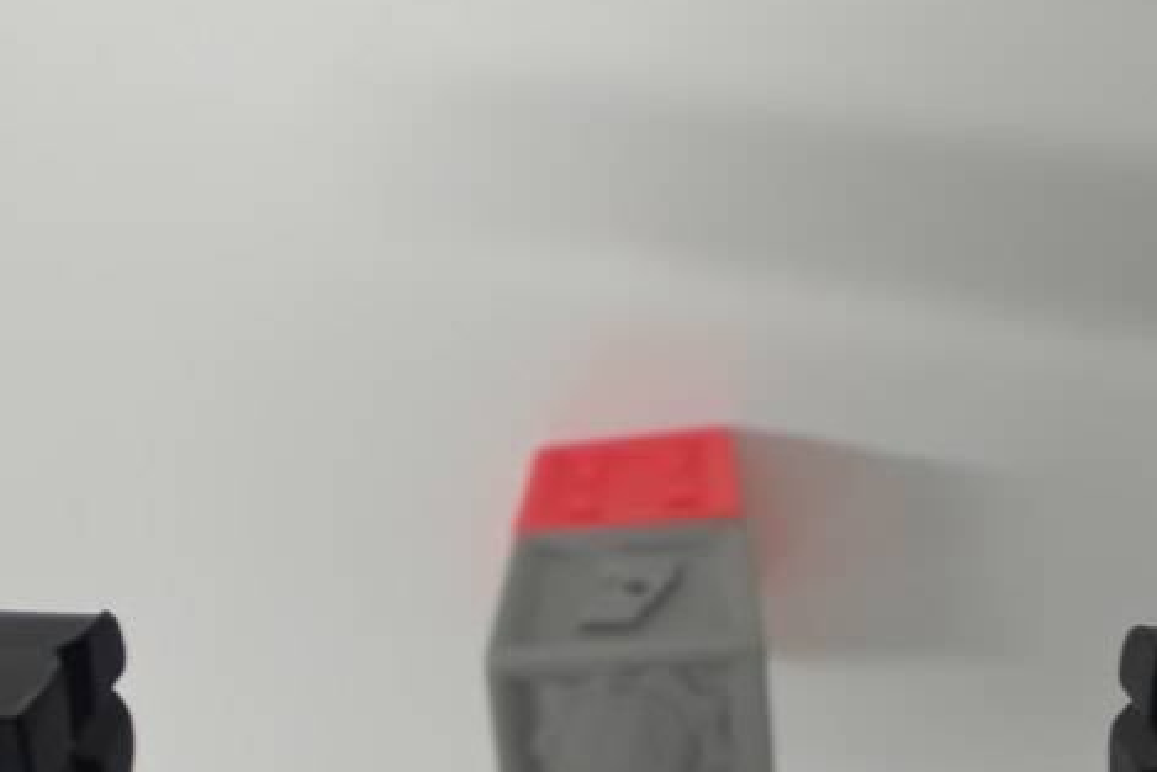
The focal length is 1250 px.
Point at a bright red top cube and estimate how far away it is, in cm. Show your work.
Pixel: (682, 474)
Edges: (528, 489), (737, 472)
Size in the image = sqrt((737 - 528)^2 + (489 - 472)^2) = 210 px
Real size: about 5.3 cm
Depth = focal length * real size / size in the image = 1250 * 5.3 / 210 = 31.5 cm
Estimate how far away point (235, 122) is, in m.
0.321
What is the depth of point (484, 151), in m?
0.321
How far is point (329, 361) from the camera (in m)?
0.338
